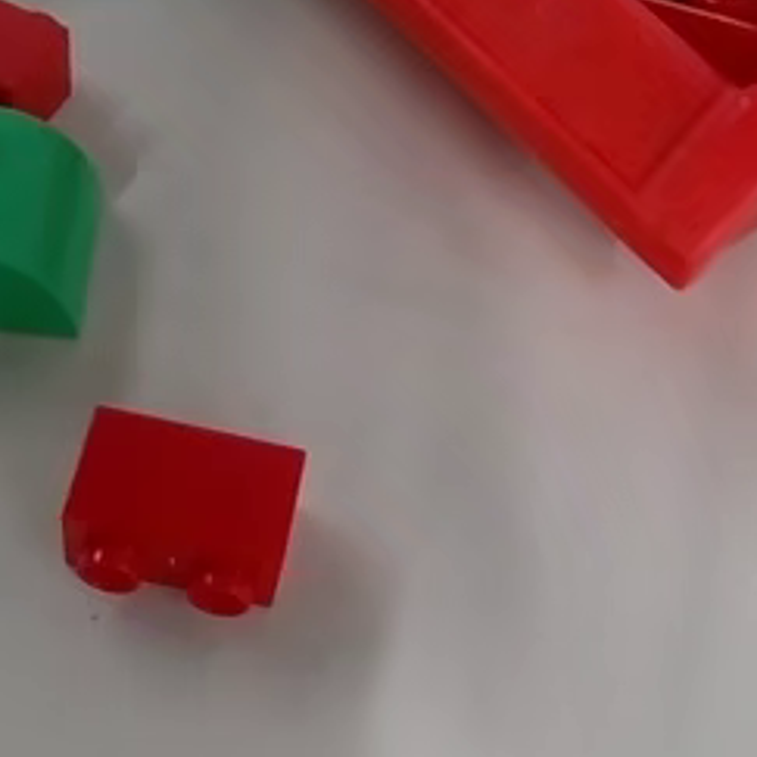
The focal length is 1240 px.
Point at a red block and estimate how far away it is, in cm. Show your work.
Location: (172, 506)
Endpoints: (68, 490), (287, 539)
Size in the image = sqrt((287 - 68)^2 + (539 - 490)^2) = 224 px
True size: about 3.2 cm
Depth = focal length * true size / size in the image = 1240 * 3.2 / 224 = 17.7 cm
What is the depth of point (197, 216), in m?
0.224
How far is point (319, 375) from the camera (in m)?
0.210
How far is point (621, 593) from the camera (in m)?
0.196
